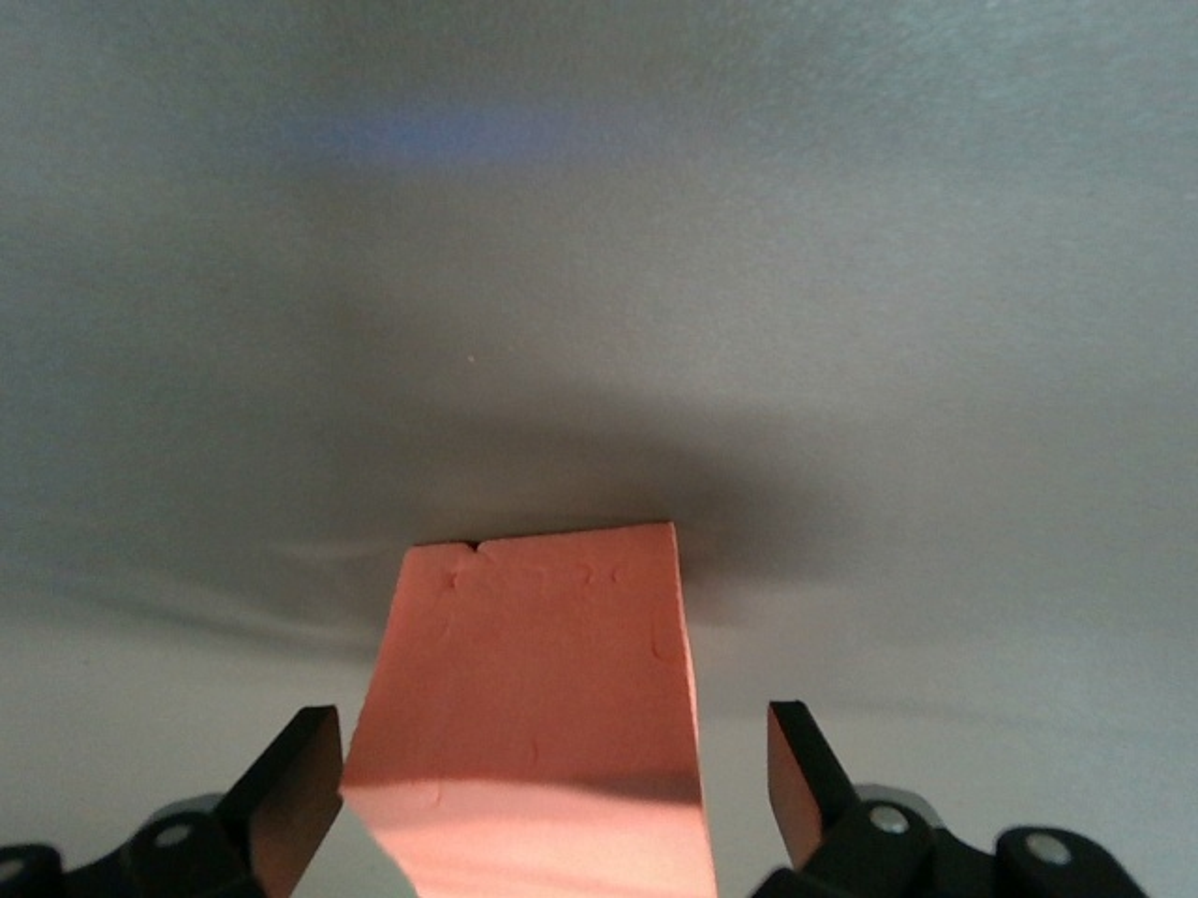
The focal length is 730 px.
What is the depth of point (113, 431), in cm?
15.1
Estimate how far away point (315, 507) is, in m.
0.162
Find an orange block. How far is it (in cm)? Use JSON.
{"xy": [521, 762], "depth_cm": 12.1}
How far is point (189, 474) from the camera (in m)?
0.158
